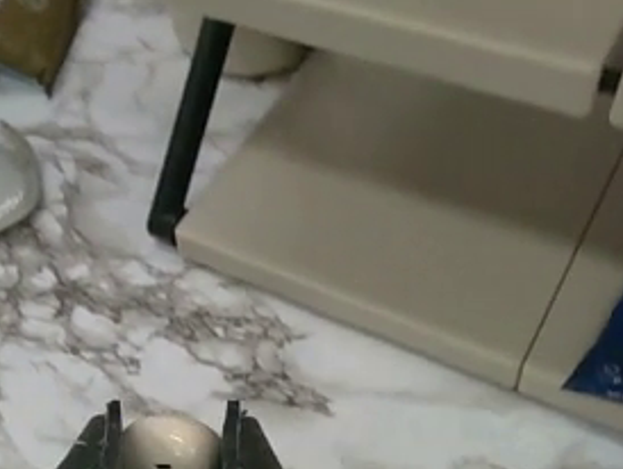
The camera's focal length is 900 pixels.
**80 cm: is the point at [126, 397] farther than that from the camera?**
no

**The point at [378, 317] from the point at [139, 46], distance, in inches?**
about 13.5 in

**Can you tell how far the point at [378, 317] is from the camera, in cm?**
about 53.2 cm

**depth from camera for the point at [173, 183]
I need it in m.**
about 0.588 m

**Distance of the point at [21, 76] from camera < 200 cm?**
yes

